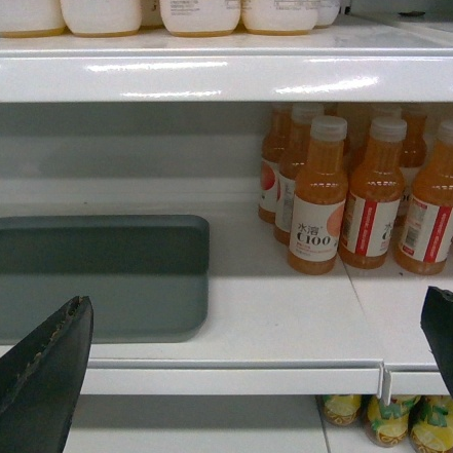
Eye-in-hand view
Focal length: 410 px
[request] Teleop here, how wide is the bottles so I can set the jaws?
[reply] Width-wise, the bottles comes in at 0.065 metres.
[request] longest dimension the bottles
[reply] The real-world length of the bottles comes to approximately 0.197 metres.
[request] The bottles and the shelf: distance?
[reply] The segment joining the bottles and the shelf has a length of 0.179 metres.
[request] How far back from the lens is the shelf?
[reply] The shelf sits 0.466 metres from the camera.
